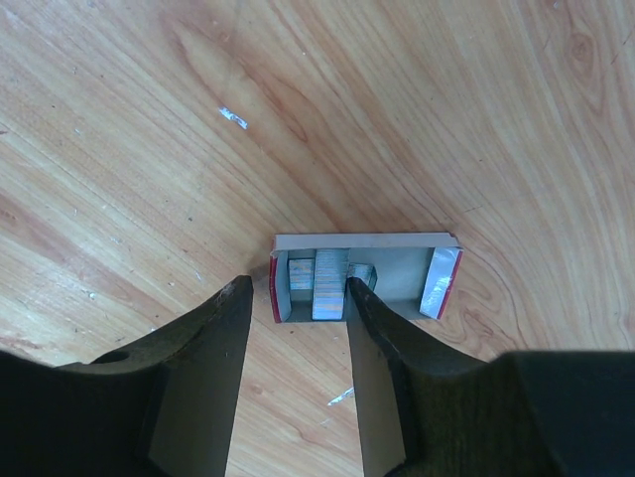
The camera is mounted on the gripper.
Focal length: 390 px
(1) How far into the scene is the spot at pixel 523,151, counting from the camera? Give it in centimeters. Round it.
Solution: 12 centimeters.
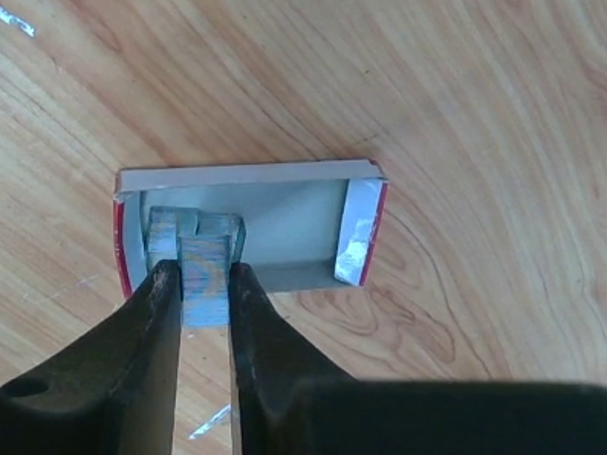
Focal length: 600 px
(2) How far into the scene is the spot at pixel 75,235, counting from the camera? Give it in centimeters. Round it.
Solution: 16 centimeters.
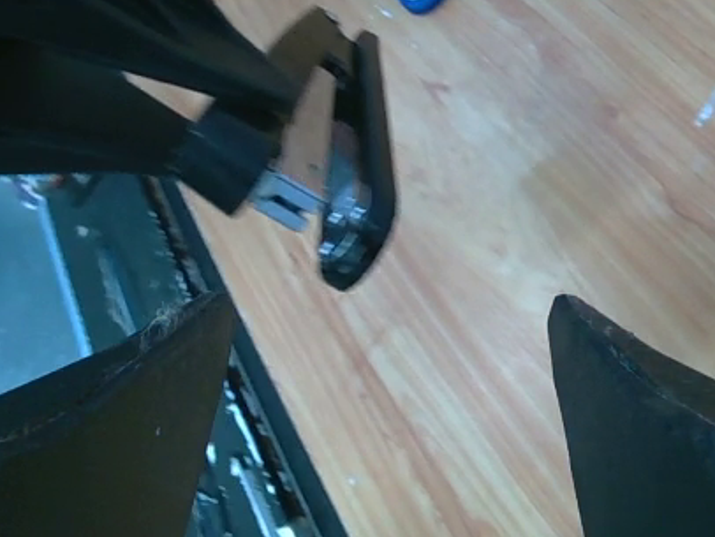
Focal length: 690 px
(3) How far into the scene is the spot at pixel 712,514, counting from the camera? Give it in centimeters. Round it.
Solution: 7 centimeters.
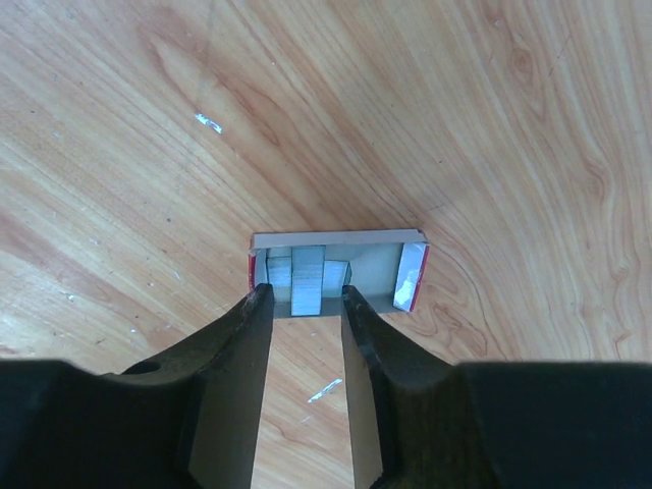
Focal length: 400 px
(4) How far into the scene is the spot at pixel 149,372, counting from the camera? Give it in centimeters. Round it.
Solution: 7 centimeters.
